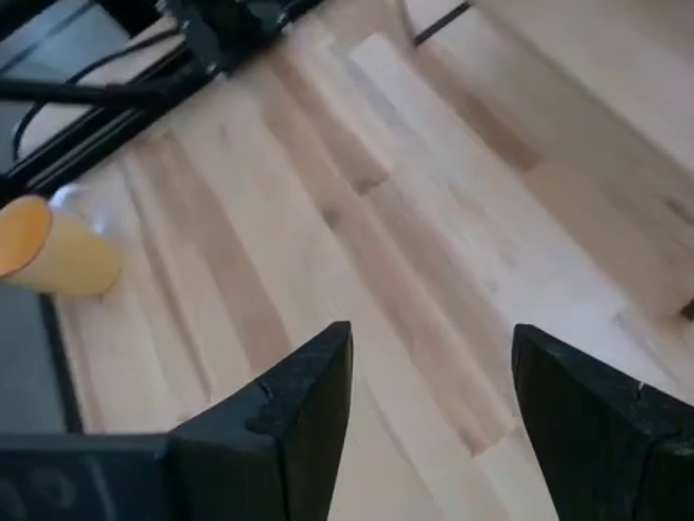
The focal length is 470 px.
### Give an estimate of the distance between the surface at (268,183) and the surface at (60,329). In cm, please. Number only.
29.3

### Tell me how far into the scene the surface at (430,94) sits, measured from the camera. In cm, please. Number only.
50.8

### What's the depth to the surface at (268,183)? In cm, please. Number only.
54.2

### What is the Euclidean distance between the surface at (360,22) and the surface at (430,94)? In cm, please. Number only.
15.9

### How much distance lies between the surface at (340,168) and the surface at (151,249), point to point? In cm, please. Number only.
24.2

### Find the distance between the surface at (60,329) and the camera. In cm, please. Number only.
56.8

### Estimate the distance from the camera to the surface at (360,22). In cm, please. Number only.
58.9

